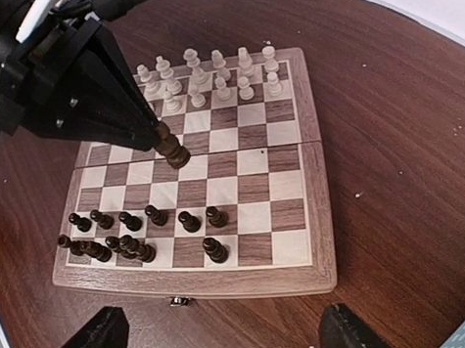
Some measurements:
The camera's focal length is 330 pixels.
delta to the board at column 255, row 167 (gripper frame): 3.4 centimetres right / 6.0 centimetres down / 22.6 centimetres forward.
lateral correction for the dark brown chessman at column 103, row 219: Left.
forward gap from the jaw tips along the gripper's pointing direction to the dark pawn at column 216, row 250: 14.1 centimetres.
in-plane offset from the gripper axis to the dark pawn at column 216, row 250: 0.3 centimetres left / 9.2 centimetres down.
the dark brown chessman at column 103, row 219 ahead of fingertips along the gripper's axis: 20.1 centimetres.
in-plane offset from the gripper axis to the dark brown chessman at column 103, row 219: 11.9 centimetres left / 10.8 centimetres down.
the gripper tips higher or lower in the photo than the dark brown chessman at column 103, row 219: Lower.
